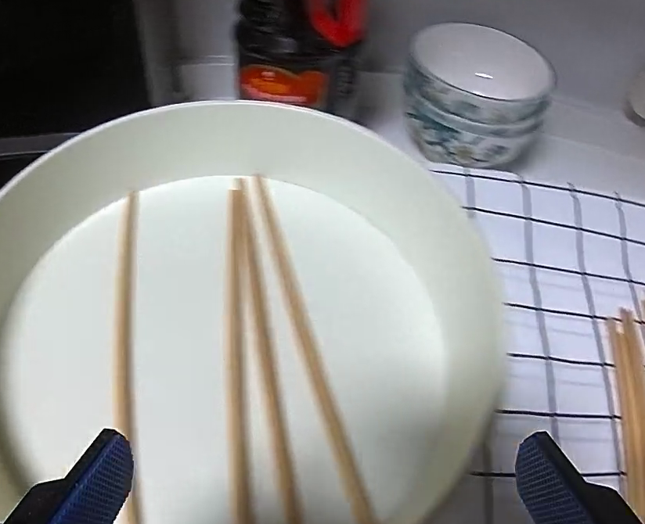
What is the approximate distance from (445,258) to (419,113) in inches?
5.89

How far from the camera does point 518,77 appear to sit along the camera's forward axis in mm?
344

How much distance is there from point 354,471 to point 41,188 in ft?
0.809

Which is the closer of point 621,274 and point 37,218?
point 37,218

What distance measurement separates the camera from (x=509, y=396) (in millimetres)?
267

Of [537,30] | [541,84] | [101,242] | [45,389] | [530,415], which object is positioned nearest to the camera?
[45,389]

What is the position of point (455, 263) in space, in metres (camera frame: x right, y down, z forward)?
(0.071, 0.000, 0.251)

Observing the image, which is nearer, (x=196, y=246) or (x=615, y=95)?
(x=196, y=246)

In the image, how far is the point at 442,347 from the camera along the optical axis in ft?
0.846

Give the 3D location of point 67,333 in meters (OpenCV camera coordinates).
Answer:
(-0.148, 0.039, 0.249)

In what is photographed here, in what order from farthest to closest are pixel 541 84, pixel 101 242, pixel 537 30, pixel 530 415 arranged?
pixel 537 30 → pixel 541 84 → pixel 101 242 → pixel 530 415

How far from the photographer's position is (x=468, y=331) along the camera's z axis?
0.763ft

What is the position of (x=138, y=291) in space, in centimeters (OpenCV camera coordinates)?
(-10.8, 1.6, 27.0)

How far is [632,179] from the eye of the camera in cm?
43.2

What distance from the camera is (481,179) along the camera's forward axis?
1.189 ft

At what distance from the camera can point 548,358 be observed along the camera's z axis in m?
0.286

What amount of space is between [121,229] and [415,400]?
212 mm

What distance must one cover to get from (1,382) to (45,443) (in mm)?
51

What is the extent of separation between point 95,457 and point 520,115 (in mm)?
342

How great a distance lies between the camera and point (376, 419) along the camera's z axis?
0.756 feet

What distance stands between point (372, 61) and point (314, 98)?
12.4 cm

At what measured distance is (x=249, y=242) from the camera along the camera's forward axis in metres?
0.293

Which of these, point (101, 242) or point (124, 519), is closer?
point (124, 519)
